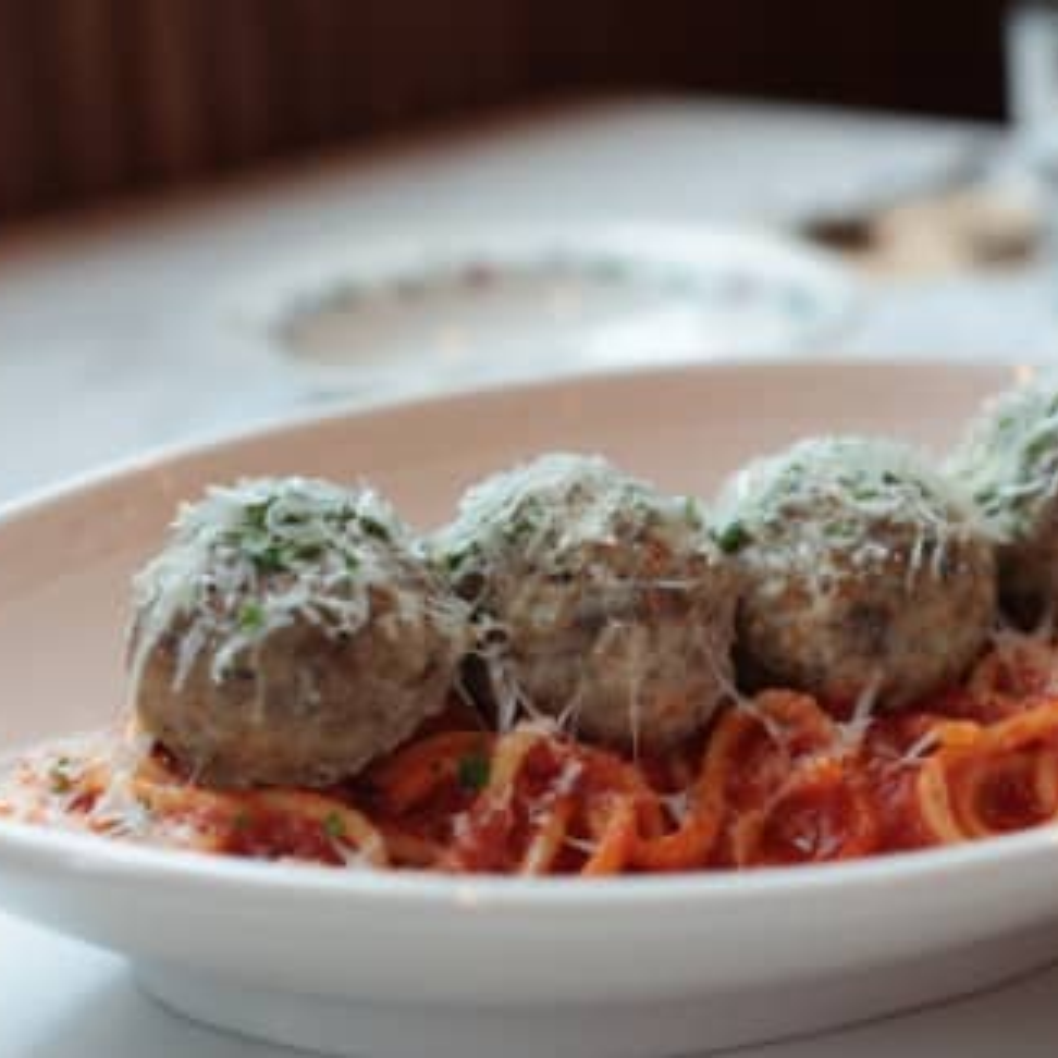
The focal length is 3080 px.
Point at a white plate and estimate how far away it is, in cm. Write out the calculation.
Location: (537, 302)
Opposite edges: (223, 321), (850, 282)
Apparent size = sqrt((850 - 223)^2 + (321 - 282)^2) = 628 px
True size: about 16.4 cm
Depth = focal length * true size / apparent size = 3080 * 16.4 / 628 = 80.4 cm
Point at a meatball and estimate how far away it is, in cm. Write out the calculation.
Location: (288, 635)
Opposite edges: (132, 680), (445, 592)
Apparent size = sqrt((445 - 132)^2 + (680 - 592)^2) = 325 px
True size: about 4.7 cm
Depth = focal length * true size / apparent size = 3080 * 4.7 / 325 = 44.5 cm
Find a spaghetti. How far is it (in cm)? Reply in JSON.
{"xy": [804, 755], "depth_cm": 46.7}
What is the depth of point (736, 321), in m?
0.79
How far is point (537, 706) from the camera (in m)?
0.46
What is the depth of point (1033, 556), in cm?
50.6
